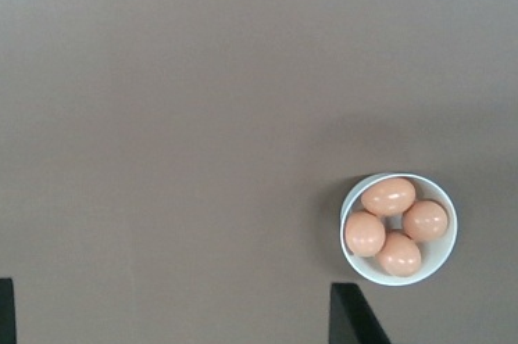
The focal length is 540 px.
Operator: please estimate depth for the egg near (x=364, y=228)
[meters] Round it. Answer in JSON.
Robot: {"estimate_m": 0.53}
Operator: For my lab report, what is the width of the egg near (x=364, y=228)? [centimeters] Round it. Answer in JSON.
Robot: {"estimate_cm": 4}
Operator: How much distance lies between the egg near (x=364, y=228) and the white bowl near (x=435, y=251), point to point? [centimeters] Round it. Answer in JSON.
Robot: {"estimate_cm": 8}
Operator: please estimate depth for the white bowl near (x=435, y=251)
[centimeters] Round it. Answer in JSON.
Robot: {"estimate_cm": 55}
